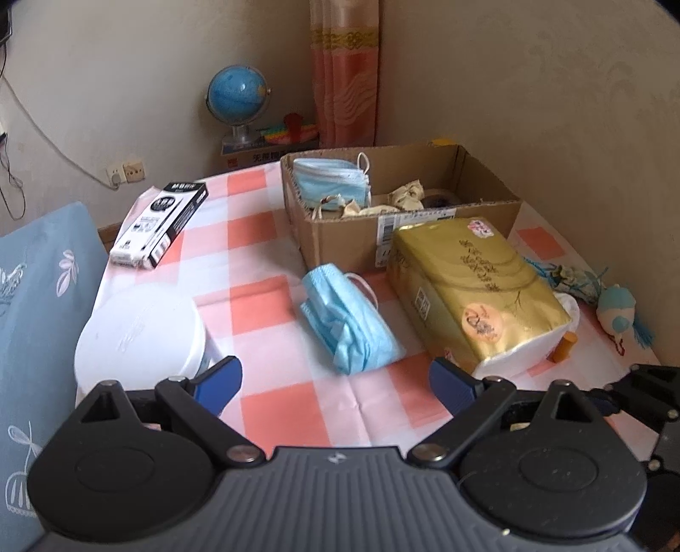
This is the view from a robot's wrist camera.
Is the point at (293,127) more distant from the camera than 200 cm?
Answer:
No.
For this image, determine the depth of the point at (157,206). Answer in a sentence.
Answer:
From the viewpoint of this photo, the point at (157,206) is 35.4 cm away.
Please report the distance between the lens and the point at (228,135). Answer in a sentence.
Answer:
The estimated depth of the point at (228,135) from the camera is 103.2 cm.
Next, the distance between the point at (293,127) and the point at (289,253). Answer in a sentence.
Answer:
Between the point at (293,127) and the point at (289,253), the distance is 89.3 cm.
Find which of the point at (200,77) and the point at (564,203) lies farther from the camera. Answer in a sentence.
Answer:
Of the point at (200,77) and the point at (564,203), the one with the larger depth is the point at (200,77).
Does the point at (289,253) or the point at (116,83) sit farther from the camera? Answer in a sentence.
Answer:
For the point at (289,253) versus the point at (116,83), the deeper object is the point at (116,83).
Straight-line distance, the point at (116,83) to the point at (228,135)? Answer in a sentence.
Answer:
The direct distance between the point at (116,83) and the point at (228,135) works out to 52.1 cm.
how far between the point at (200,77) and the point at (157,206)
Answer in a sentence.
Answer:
The direct distance between the point at (200,77) and the point at (157,206) works out to 88.4 cm.
